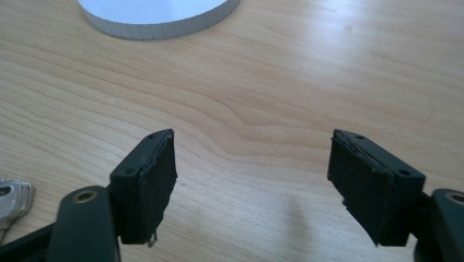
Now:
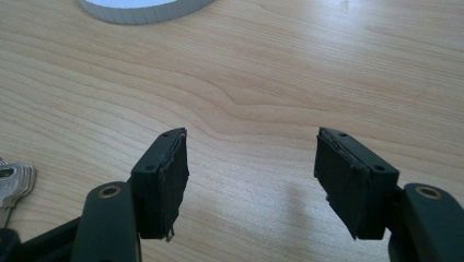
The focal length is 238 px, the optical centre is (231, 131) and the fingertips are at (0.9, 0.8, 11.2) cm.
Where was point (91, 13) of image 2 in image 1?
[97, 27]
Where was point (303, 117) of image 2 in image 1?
[313, 139]
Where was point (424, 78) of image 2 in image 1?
[428, 103]
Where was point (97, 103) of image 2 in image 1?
[102, 118]
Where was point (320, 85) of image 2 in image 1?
[328, 107]
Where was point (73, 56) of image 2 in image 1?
[78, 69]
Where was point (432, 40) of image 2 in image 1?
[434, 67]
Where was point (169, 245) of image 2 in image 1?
out of view
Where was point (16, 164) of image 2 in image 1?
[13, 181]
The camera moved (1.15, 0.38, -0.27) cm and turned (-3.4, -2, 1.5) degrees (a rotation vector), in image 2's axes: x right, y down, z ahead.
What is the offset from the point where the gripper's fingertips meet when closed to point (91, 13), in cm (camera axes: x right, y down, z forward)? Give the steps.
Same point in image 1: (97, 27)
Lens distortion: small, but the point shifts too little to triangulate reliably
Depth ≈ 22.1 cm
Right of the camera ≈ -13.1 cm
Down from the camera ≈ -11.1 cm
From the fingertips = (right, down, depth) - fingertips = (-13.1, -11.1, 22.1) - (0.9, 0.8, 11.2) = (-14.0, -11.9, 10.9) cm
Would closing now pinch that exact spot? no
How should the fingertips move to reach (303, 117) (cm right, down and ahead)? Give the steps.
Same point in image 1: (313, 139)
Lens distortion: small
With the camera's turn undone = (313, 139) rotated by (3.4, 2, -1.5) degrees = (322, 123)
Shift in x = 322 - 303 = 19 px
Pixels from centre = 322 - 231 = 91 px
Depth = (focal length · move right - pixels from centre · move ahead) / shift = (238 · 1.15 - 91 · (-0.27)) / 19 = (273.7 - (-24.57)) / 19 = 298.27 / 19 = 15.7 cm
Right of the camera = (x - centre x) · depth / focal length = (303 - 231) · 15.7 / 238 = 4.7 cm
Down from the camera = (y - centre y) · depth / focal length = (117 - 131) · 15.7 / 238 = -0.9 cm
From the fingertips = (right, down, depth) - fingertips = (4.7, -0.9, 15.7) - (0.9, 0.8, 11.2) = (3.8, -1.7, 4.5) cm
Would closing now pinch that exact spot? no
